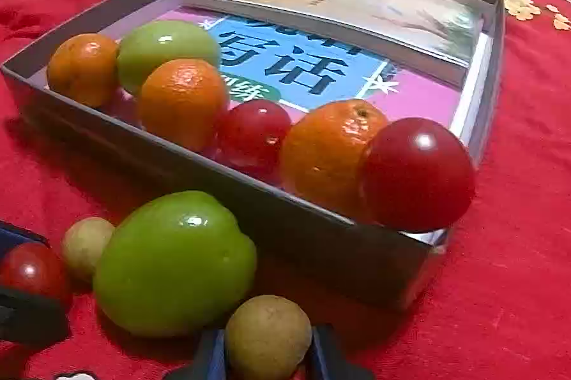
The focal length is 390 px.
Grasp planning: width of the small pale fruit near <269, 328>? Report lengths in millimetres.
24 millimetres
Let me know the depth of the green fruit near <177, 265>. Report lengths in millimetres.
105 millimetres
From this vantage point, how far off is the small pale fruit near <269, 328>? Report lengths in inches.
4.2 inches
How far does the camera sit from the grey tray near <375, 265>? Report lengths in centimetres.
10.8 centimetres
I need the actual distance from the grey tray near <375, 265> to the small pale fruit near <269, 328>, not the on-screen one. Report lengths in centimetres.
3.5 centimetres
